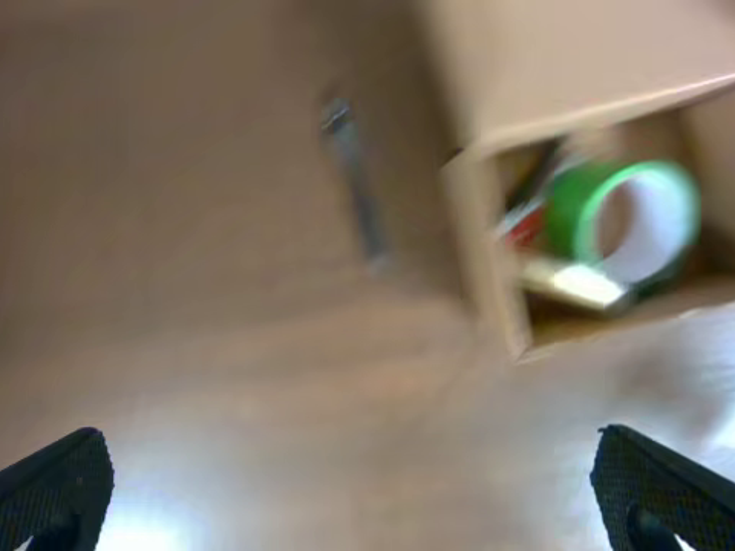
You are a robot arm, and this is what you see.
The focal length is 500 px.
Give me the direct distance from the point at <717, 346> to the point at <392, 69>. [cm]
About 34.9 centimetres, straight-line.
If I drew a straight line from the point at <694, 169> to the point at <640, 236>, how long would it be, in cm?
Roughly 6.9 centimetres.
How far is the point at <452, 436> from the point at <282, 92>, in cm?
My estimate is 31.4 centimetres.
Compute the depth of the point at <392, 69> in camera coordinates. [cm]
It's about 39.1 centimetres away.
What's the depth of the point at <663, 117> in this frame, in cm?
Maybe 39.2 centimetres.
Estimate the camera's range to the point at <452, 436>. [cm]
That's 41.8 centimetres.
Give me the depth of the point at <640, 236>. [cm]
I'd estimate 39.4 centimetres.
Estimate depth: the point at <282, 92>. [cm]
39.2 centimetres, roughly.
